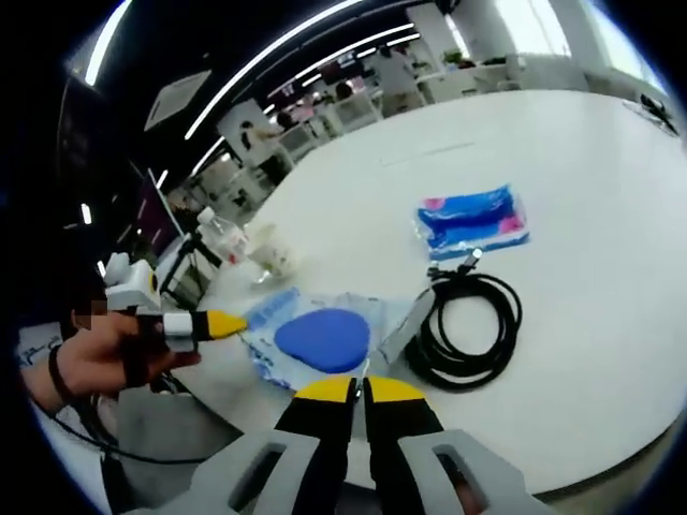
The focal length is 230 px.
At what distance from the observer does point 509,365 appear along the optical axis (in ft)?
0.475

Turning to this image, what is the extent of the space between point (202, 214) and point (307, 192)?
0.358m

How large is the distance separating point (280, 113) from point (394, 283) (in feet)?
11.364

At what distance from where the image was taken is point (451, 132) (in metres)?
0.486

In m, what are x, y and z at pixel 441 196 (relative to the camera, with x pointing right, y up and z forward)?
(0.139, 0.112, 0.329)

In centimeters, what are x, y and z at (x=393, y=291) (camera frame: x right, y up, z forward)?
(4.6, -2.8, 26.0)

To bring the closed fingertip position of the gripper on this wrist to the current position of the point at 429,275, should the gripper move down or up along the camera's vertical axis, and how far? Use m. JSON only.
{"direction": "up", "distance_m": 0.047}

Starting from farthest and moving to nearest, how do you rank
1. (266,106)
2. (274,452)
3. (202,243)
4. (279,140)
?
(266,106), (279,140), (202,243), (274,452)

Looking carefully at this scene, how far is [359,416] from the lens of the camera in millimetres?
178

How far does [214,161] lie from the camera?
3.850 metres

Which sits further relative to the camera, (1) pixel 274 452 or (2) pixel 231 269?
(2) pixel 231 269

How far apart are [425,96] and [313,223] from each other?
2.930 meters

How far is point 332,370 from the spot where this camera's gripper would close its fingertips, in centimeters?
4.8

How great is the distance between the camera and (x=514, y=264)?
0.198 metres

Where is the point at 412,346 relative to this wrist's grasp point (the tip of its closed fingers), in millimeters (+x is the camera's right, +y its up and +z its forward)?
(43, -17, 69)

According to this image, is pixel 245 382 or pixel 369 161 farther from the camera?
pixel 369 161

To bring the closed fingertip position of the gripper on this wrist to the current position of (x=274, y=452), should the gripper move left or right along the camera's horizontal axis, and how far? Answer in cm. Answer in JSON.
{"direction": "left", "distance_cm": 3.5}

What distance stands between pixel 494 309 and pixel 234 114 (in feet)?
16.679

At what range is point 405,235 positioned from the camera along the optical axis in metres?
0.312

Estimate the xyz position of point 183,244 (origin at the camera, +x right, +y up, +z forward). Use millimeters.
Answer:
(-471, 65, 493)

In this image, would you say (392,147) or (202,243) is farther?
(202,243)

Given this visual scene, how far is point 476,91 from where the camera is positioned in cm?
202.5

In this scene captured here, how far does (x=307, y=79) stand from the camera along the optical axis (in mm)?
2453

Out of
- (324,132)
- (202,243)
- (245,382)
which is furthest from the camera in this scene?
(324,132)

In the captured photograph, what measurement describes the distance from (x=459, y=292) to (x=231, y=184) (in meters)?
4.401

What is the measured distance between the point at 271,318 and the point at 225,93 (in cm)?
499.3

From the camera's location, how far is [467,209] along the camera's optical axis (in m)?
0.252
